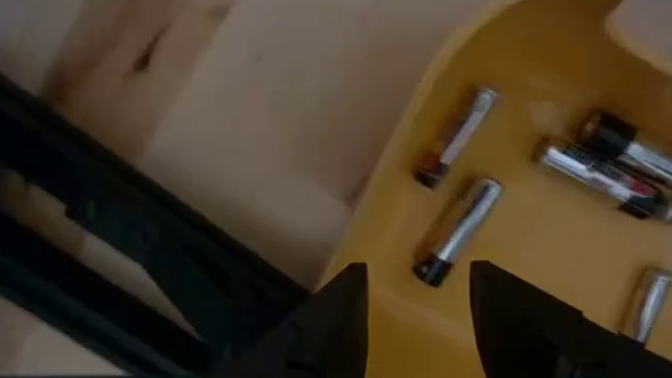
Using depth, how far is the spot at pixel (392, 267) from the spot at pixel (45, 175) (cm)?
13.9
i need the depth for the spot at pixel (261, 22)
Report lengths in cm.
16.8
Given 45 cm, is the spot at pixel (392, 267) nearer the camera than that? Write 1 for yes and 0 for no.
1
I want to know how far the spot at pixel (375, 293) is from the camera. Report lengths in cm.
18.6
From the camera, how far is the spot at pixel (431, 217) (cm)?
17.6
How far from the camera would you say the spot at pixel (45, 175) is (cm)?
17.4
